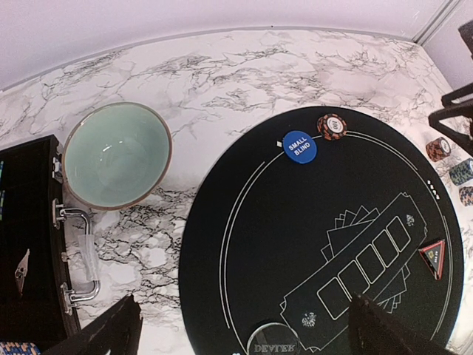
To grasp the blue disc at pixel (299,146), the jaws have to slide right.
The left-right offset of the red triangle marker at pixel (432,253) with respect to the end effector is 12 inches to the right.
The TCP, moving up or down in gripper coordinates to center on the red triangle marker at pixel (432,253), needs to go 6 inches down.
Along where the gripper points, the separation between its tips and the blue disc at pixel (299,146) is 10 inches.
